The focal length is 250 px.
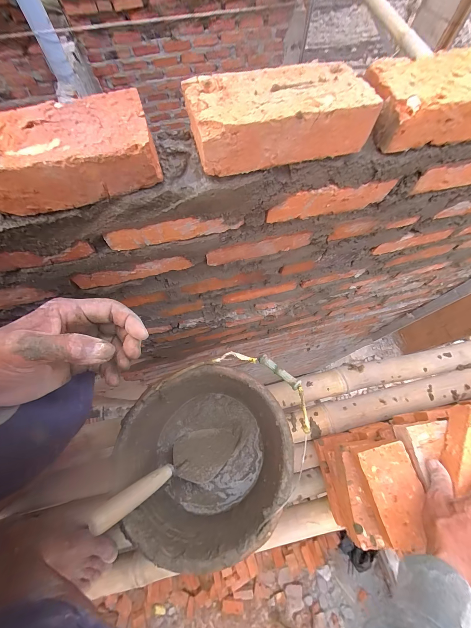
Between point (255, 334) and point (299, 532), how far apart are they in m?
0.467

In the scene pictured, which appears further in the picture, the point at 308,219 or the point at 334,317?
the point at 334,317

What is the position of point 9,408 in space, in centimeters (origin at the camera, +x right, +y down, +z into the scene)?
(-21.2, 8.9, 23.6)

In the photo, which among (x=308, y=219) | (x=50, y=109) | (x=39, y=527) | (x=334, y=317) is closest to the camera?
(x=50, y=109)

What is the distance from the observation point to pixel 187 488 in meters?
0.472

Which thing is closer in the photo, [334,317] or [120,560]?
[120,560]

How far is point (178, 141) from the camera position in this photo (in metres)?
0.261

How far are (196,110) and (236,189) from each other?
0.069 m

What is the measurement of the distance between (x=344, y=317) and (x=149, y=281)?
2.317 feet

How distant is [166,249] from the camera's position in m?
0.306

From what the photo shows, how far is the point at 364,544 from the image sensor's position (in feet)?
1.360

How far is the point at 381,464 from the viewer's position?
415 millimetres

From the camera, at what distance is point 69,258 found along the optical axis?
0.286 metres

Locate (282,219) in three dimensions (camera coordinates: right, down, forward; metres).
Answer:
(0.056, -0.114, 0.308)

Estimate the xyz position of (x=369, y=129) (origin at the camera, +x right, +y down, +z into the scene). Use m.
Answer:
(0.120, -0.165, 0.229)

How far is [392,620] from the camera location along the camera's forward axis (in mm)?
257

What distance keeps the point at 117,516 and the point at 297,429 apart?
1.260 ft

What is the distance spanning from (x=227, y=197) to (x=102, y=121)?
119 millimetres

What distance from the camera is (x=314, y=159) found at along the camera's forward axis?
0.809ft

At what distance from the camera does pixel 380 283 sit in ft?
2.133

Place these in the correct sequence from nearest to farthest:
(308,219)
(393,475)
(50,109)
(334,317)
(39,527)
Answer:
(50,109) → (308,219) → (393,475) → (39,527) → (334,317)

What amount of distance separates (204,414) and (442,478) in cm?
40.3

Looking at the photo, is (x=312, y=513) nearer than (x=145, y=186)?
No
